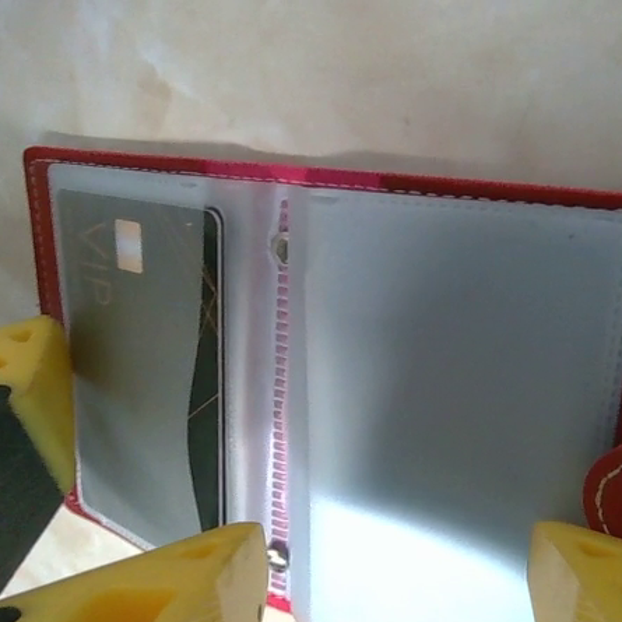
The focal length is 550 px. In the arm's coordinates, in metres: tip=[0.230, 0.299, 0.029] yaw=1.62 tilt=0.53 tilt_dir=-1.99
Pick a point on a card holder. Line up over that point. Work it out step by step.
Card holder: at (442, 345)
Where the gripper would land: (432, 509)
Offset right in the picture ≈ 0.002 m
Offset up in the picture ≈ 0.032 m
Picture right, in the arm's axes = (cos(yaw), sin(yaw)) = (cos(1.62), sin(1.62)) = (-0.049, 0.999)
Picture up, in the arm's axes = (-sin(yaw), cos(yaw)) = (-0.999, -0.049)
Move = offset right × picture right + offset up × picture up = 0.002 × (-0.049, 0.999) + 0.032 × (-0.999, -0.049) = (-0.032, 0.000) m
Goal = tip + move = (0.230, 0.299) + (-0.032, 0.000) = (0.198, 0.299) m
Length of the move = √((-0.032)² + 0.000²) = 0.032 m
Already lined up (within 0.02 m)? 0.032 ≥ 0.02, so no
